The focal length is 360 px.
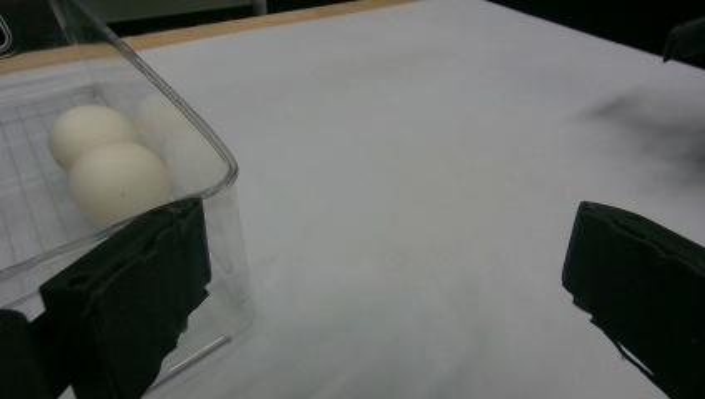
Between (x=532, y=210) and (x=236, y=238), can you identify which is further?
(x=532, y=210)

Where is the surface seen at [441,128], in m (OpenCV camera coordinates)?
(0.070, -0.054, 0.276)

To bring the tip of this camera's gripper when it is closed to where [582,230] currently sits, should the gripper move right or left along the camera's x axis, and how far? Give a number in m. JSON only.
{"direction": "right", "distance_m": 0.042}

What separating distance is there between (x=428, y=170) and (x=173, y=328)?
192mm

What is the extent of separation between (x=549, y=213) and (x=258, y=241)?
0.558 ft

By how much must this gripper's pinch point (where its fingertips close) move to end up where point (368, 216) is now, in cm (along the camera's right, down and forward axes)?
(-0.1, 0.3, 8.8)

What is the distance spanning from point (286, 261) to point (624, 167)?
25.1 cm

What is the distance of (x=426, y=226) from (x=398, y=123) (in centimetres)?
10.6

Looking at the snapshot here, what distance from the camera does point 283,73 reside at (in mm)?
321

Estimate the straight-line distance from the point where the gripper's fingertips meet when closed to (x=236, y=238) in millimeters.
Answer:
47

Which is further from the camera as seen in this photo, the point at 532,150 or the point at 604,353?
the point at 532,150

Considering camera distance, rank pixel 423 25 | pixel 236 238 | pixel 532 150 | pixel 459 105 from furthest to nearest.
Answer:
pixel 423 25 → pixel 459 105 → pixel 532 150 → pixel 236 238

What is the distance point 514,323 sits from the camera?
0.16m

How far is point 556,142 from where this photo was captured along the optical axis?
0.909ft

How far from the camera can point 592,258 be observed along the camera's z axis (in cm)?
7.9

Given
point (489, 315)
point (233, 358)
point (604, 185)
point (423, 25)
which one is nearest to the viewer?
point (233, 358)

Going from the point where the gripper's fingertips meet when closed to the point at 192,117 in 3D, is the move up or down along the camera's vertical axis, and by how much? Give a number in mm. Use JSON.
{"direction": "up", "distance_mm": 34}

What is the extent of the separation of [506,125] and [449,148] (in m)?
0.07

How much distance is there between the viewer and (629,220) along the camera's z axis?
75mm

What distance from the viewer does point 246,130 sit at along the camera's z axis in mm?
252

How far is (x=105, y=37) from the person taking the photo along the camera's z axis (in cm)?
17.3

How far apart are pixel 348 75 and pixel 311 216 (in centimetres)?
18.4

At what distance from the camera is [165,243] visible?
6.8cm

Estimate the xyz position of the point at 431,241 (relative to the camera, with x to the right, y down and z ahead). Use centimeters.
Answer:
(4.3, 2.3, 19.1)

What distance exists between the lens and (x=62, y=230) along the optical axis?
17.5cm

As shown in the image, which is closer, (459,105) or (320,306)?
(320,306)

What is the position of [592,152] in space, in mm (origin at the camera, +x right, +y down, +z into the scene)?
(183, -36, 271)
